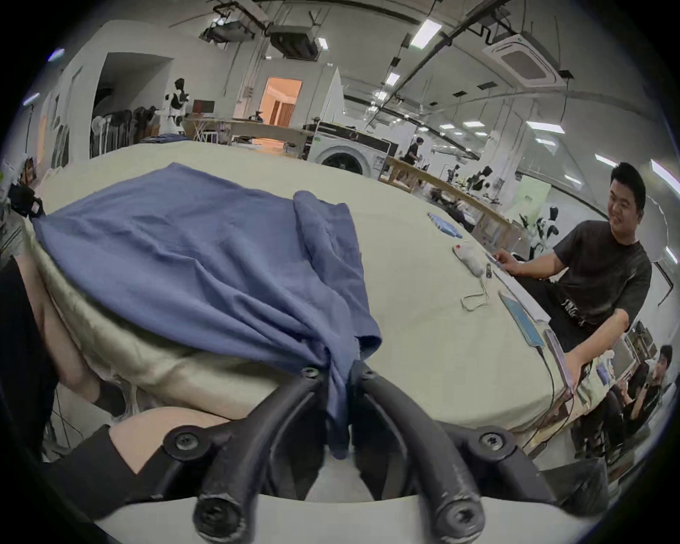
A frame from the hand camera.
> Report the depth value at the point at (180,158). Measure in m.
0.5 metres
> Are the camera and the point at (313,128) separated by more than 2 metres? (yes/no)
Yes
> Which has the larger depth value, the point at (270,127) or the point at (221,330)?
The point at (270,127)
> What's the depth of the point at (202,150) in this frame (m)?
0.7 metres
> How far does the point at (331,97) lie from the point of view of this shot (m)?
4.9 metres
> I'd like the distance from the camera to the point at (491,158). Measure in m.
4.4 metres
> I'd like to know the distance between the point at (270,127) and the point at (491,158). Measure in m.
6.4 metres
